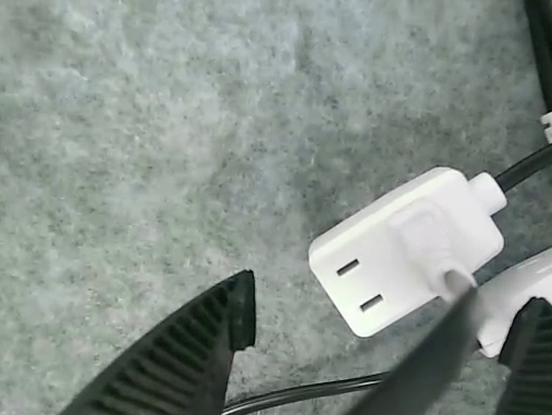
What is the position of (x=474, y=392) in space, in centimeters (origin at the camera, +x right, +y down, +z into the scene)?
(6.6, 6.2, 16.1)

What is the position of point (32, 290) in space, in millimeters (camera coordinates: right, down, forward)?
(-78, 27, 162)

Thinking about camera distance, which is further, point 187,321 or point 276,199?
point 276,199

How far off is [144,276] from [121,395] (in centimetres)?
7.6

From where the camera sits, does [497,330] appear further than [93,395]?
Yes

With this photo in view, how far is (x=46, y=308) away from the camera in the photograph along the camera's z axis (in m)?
0.16

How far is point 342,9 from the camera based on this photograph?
5.70 inches

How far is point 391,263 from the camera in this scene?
136 millimetres

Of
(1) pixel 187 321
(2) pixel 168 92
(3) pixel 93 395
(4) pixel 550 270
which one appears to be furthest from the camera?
(2) pixel 168 92

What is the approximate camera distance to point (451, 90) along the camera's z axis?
14.6 centimetres

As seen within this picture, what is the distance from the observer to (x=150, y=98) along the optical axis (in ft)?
0.50

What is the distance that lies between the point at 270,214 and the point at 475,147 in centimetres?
6.6

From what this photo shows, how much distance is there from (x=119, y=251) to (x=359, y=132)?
8.5 cm

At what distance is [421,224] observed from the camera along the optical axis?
0.13m

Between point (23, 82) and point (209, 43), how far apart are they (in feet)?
0.19

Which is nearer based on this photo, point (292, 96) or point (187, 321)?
point (187, 321)

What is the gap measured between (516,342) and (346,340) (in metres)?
0.07

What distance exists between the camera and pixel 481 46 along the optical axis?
0.14 metres

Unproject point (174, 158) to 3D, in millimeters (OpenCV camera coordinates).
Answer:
(-31, -15, 154)

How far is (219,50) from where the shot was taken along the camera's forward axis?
0.15 m

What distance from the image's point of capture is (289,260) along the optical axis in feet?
0.52

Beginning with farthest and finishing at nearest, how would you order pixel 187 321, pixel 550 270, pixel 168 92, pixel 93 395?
pixel 168 92 > pixel 550 270 > pixel 187 321 > pixel 93 395

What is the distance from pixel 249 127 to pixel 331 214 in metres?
0.04
